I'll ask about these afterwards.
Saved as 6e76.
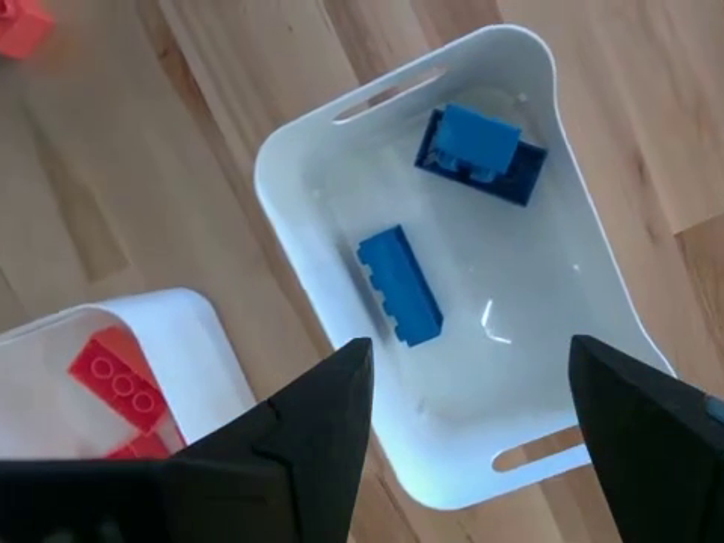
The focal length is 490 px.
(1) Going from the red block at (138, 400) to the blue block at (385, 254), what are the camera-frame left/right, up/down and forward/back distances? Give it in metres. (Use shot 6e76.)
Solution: right by 0.155, up by 0.088 and back by 0.036
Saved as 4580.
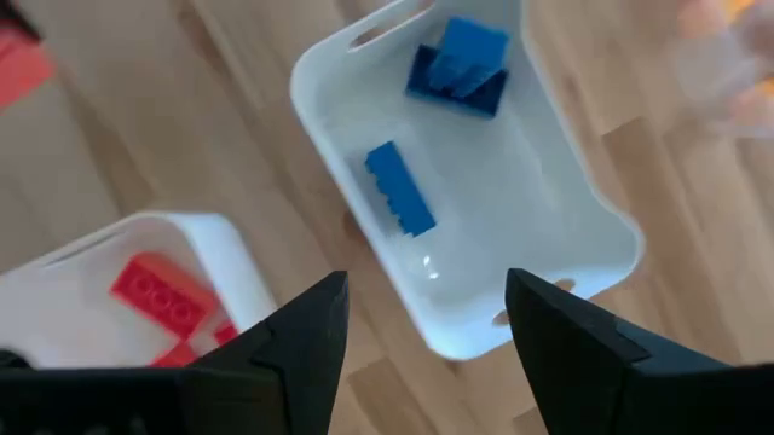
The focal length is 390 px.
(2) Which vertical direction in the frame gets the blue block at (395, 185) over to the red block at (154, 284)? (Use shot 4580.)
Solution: down
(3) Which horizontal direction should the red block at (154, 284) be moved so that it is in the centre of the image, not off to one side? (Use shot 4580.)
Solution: right
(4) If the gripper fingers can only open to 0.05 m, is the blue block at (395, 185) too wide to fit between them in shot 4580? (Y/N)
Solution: N
